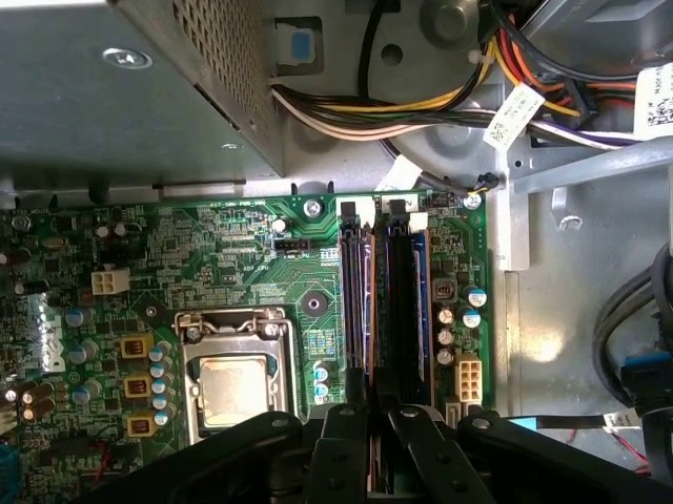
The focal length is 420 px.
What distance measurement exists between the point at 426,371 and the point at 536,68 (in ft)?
0.418

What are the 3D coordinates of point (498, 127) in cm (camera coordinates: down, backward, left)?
(-5.1, -16.2, -6.3)

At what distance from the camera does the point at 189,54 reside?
69 mm

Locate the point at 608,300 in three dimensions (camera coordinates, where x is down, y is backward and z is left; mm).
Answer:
(22, -205, -135)

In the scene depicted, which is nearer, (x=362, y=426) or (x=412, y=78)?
(x=362, y=426)

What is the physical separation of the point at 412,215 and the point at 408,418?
0.270 feet

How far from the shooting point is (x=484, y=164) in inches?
7.73

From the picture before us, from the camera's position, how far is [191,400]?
0.617 ft

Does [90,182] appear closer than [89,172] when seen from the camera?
No

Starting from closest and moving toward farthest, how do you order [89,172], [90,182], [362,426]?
[362,426]
[89,172]
[90,182]

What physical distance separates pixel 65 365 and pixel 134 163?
0.114m

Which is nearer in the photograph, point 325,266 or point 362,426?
point 362,426

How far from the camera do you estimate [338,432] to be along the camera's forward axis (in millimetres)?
108

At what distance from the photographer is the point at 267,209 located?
0.188m

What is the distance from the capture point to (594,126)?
0.183m

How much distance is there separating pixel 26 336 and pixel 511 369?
0.765ft

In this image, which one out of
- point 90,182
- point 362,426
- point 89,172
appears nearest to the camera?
point 362,426

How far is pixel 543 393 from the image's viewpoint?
210 mm

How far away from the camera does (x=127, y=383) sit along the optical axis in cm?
18.5

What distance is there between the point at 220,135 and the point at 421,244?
94 mm

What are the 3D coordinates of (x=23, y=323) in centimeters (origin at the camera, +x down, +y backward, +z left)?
(3.1, -19.0, 14.5)

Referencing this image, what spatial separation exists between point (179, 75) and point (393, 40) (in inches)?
6.11

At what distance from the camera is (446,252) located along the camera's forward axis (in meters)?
0.189
